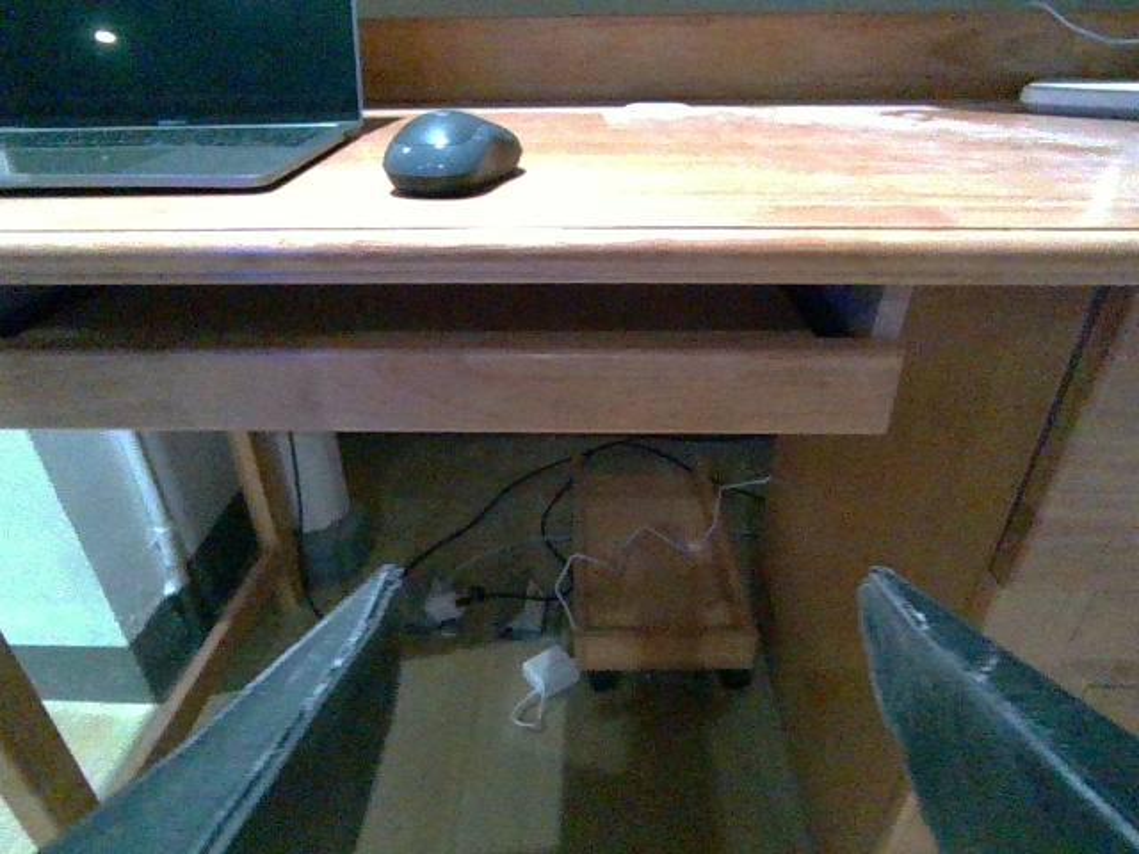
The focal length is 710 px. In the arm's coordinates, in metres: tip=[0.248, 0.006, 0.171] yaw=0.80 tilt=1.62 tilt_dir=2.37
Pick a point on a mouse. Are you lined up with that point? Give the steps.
Mouse: pixel (449, 152)
Where the gripper would land if it went straight down: (624, 716)
Offset right in the picture ≈ -0.071 m
Offset up in the picture ≈ 0.314 m
Picture right, in the arm's axes = (cos(yaw), sin(yaw)) = (cos(0.80), sin(0.80)) = (0.697, 0.717)
Picture up, in the arm's axes = (-sin(yaw), cos(yaw)) = (-0.717, 0.697)
Move = offset right * picture right + offset up * picture up = -0.071 * (0.697, 0.717) + 0.314 * (-0.717, 0.697) = (-0.275, 0.168) m
Target = tip + move = (0.248, 0.006) + (-0.275, 0.168) = (-0.027, 0.174) m
Distance to move = sqrt((-0.275)^2 + 0.168^2) = 0.322 m
Lined up (within 0.02 m)? 0.322 >= 0.02, so no
